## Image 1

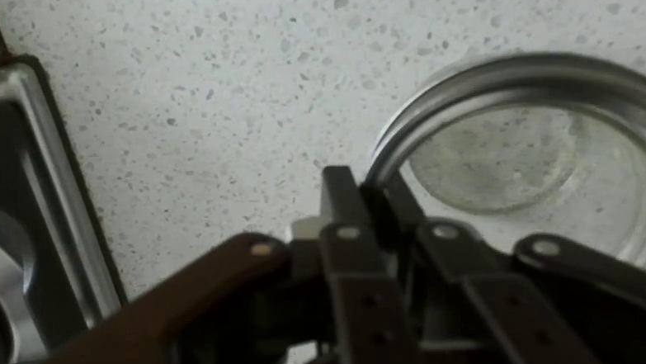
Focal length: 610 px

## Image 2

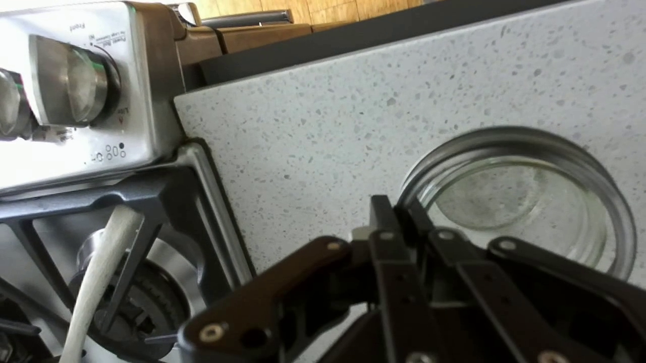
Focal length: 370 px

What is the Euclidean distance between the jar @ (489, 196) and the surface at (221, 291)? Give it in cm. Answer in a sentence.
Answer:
My estimate is 19.7 cm.
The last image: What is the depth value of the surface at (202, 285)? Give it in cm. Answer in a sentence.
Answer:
That's 26.5 cm.
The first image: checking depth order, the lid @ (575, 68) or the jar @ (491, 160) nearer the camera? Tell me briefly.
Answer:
The lid, it seems.
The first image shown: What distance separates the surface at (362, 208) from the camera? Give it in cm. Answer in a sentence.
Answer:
I'd estimate 14.6 cm.
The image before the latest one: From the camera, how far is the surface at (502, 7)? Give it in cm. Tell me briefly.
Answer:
Looks like 21.9 cm.
